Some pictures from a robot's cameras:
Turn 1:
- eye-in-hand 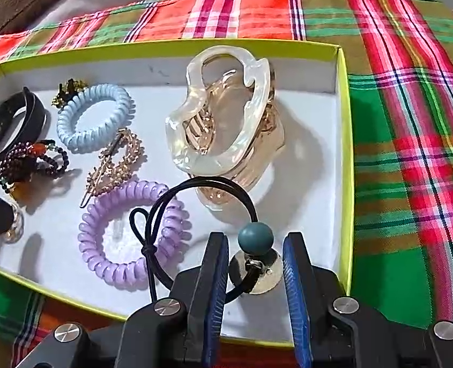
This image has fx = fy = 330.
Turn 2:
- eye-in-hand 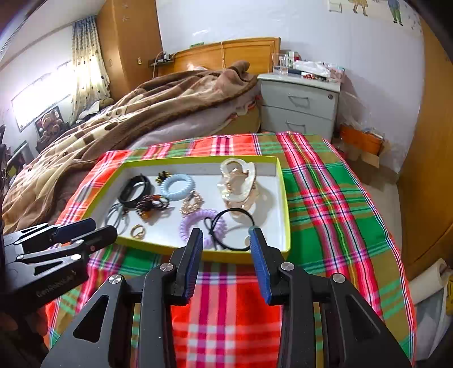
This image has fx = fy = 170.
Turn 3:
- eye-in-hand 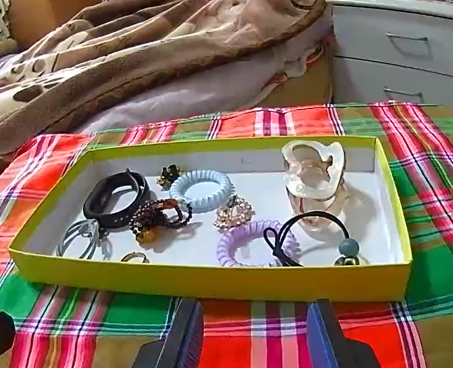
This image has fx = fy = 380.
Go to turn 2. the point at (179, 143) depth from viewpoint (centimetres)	37.1
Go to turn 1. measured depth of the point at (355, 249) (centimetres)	13.6
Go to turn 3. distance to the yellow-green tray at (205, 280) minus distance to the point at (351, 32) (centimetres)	-64.3
